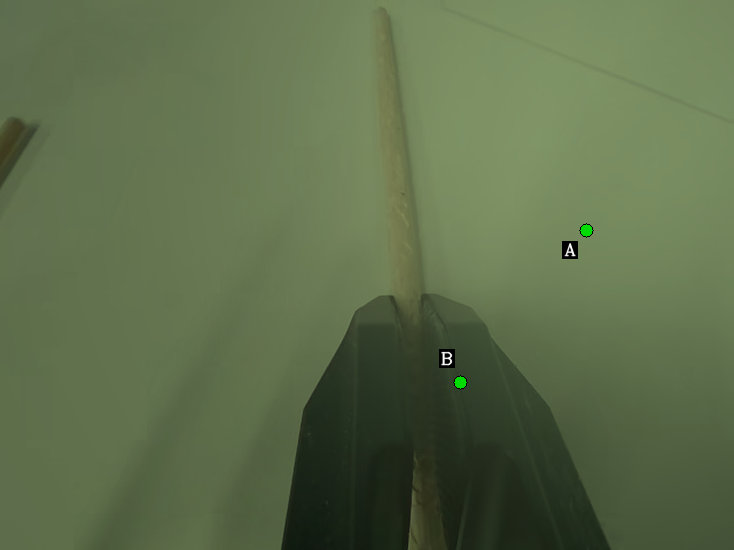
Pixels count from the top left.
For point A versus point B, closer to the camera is point B.
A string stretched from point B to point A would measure 7.0 cm.
